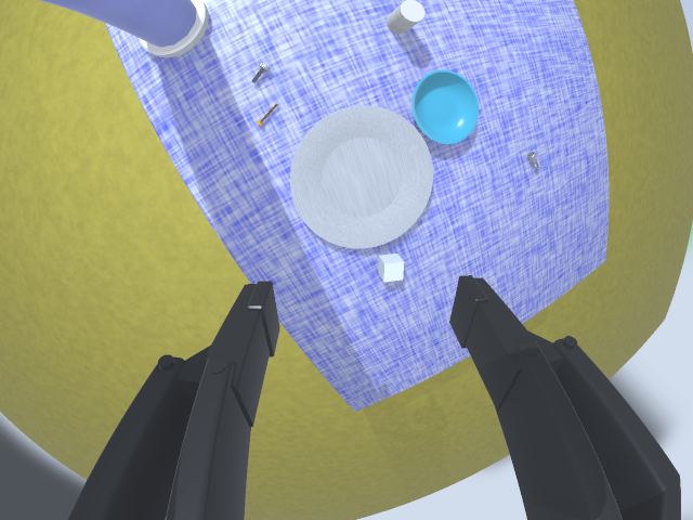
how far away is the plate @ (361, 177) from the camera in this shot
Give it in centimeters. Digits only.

36.9

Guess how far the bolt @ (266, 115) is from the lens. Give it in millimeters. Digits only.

312

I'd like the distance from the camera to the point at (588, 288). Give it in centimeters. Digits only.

180.5

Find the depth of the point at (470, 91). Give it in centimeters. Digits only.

32.3

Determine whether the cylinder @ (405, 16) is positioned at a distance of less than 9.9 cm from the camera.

No.

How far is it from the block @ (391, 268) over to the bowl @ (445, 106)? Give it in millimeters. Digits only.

236

